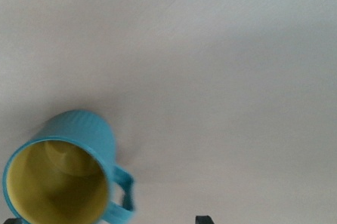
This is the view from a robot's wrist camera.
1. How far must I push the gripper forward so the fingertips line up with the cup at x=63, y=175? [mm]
138 mm.
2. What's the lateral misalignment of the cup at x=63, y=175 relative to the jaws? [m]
Left by 0.056 m.
